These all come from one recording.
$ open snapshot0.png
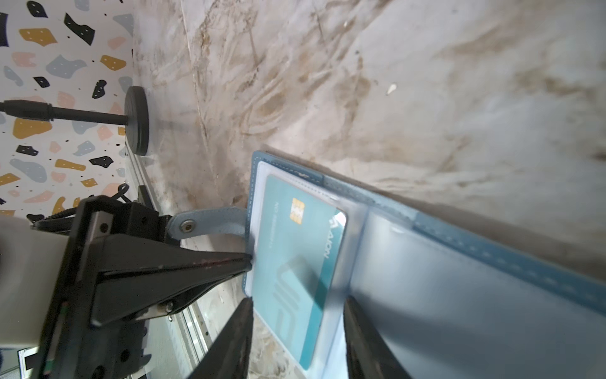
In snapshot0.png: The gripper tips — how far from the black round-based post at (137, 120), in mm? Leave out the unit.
391
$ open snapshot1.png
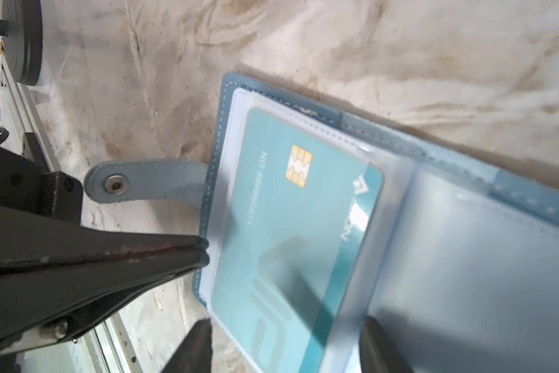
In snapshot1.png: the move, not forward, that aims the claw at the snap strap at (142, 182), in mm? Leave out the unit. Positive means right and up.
(-59, 16)
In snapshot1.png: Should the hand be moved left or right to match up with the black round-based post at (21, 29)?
left
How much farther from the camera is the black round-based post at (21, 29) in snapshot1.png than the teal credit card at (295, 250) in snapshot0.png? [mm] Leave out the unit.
220
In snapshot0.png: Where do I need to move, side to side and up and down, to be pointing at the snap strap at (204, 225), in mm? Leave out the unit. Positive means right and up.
(-62, 1)
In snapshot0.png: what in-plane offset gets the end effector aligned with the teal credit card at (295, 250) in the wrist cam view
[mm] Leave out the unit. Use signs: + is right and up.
(0, 12)
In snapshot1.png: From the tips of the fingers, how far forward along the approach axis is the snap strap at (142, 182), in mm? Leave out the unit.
55
